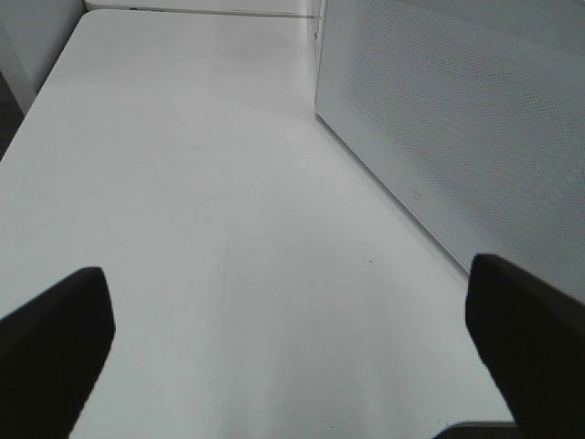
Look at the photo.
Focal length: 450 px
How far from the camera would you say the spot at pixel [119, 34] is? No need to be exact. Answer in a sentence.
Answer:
Looking through the camera, the spot at pixel [119, 34] is about 65 centimetres away.
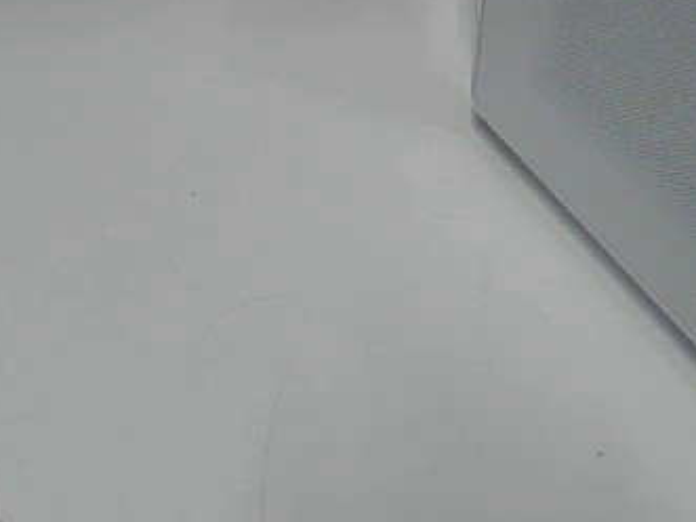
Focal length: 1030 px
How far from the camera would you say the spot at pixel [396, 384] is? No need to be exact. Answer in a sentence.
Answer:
Looking through the camera, the spot at pixel [396, 384] is about 44 centimetres away.
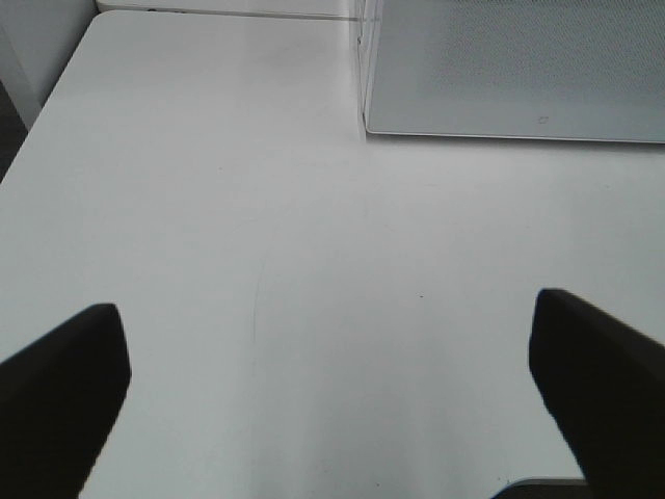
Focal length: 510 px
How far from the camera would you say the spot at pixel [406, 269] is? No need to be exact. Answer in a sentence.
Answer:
Looking through the camera, the spot at pixel [406, 269] is about 44 centimetres away.
